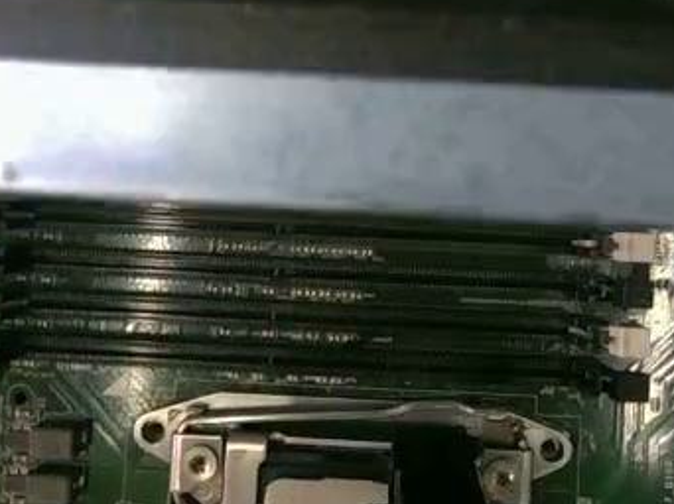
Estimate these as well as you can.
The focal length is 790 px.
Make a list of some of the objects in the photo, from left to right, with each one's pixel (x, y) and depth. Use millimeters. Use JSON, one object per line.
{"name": "black RAM slot", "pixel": [48, 282], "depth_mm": 181}
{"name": "black RAM slot", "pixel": [564, 272], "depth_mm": 183}

